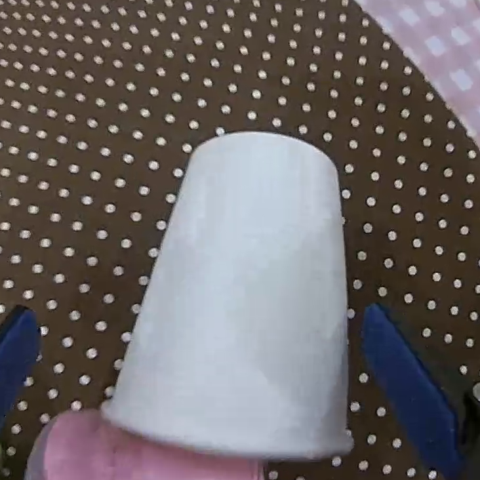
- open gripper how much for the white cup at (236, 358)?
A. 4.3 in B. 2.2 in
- B.
